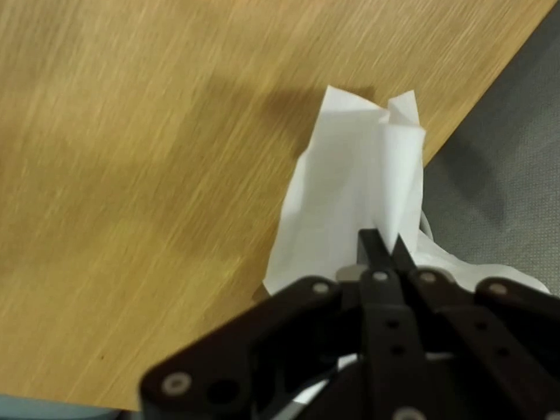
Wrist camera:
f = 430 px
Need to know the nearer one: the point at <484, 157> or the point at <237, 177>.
the point at <237, 177>
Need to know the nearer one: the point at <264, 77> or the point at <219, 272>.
the point at <264, 77>
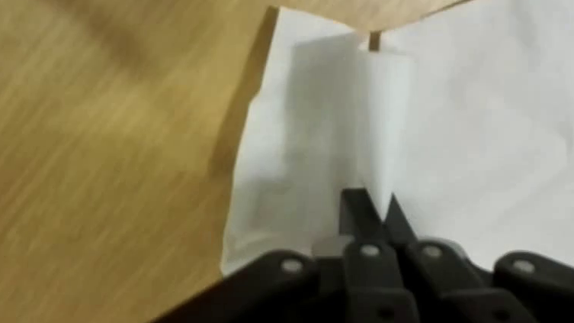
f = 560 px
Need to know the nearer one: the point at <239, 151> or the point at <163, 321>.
the point at <163, 321>
